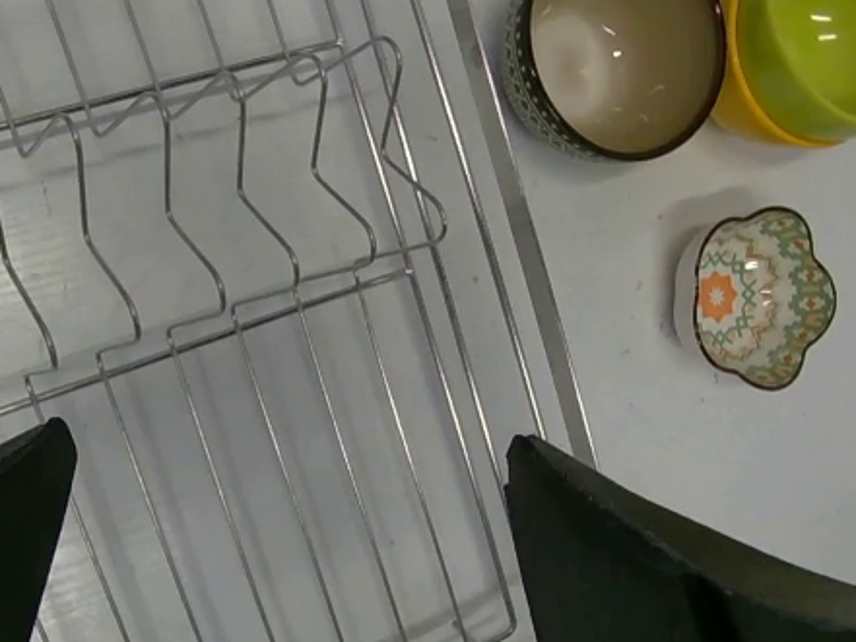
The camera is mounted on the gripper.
<question>Tell me, which is closer to the gripper's fingertips: the lime-green bowl at pixel column 839, row 22 or the orange bowl at pixel column 736, row 109?</question>
<answer>the orange bowl</answer>
<question>The dish rack at pixel column 136, row 173 or the brown bowl at pixel column 616, row 28: which is farther from the fingertips of the gripper?</question>
<answer>the brown bowl</answer>
<question>Compared to the scalloped patterned bowl at pixel column 754, row 289, does the brown bowl at pixel column 616, row 28 lie to the left or the right in this wrist-camera image?</question>
<answer>left</answer>
